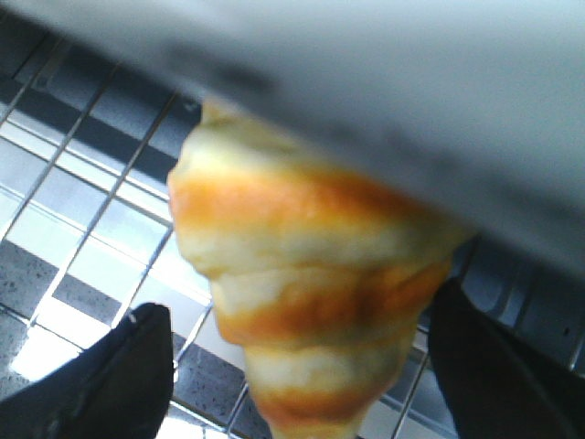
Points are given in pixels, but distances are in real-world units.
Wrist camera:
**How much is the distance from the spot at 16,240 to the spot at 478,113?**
About 21.2 centimetres.

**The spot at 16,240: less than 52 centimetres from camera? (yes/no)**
Yes

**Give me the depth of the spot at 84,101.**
Roughly 22.0 centimetres.

